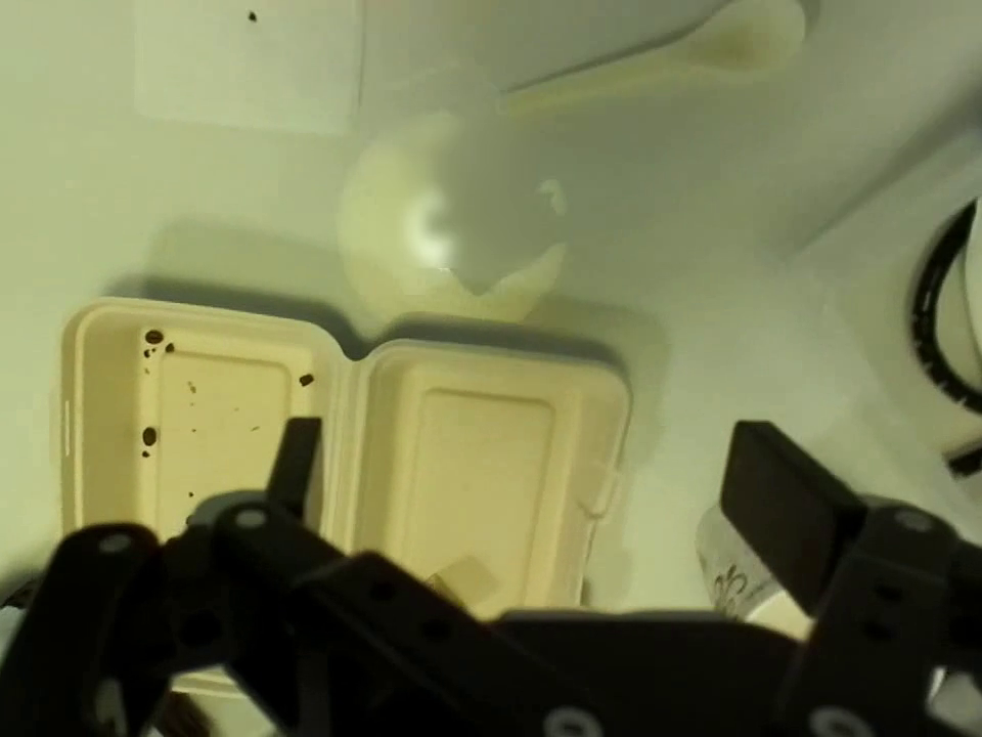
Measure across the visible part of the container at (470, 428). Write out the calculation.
Real size ≈ 30.7 cm
Edge pixels: (62, 422), (608, 499)
Size in the image = √((608 − 62)² + (499 − 422)²) = 551 px
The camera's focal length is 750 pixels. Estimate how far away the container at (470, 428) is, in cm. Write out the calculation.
Depth = focal length × real size ÷ size in the image = 750 × 30.7 ÷ 551 = 41.8 cm
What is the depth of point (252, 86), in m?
0.404
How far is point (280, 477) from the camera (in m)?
0.130
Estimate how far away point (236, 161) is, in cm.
41.6
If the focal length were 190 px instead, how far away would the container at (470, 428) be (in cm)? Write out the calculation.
Depth = focal length × real size ÷ size in the image = 190 × 30.7 ÷ 551 = 10.6 cm
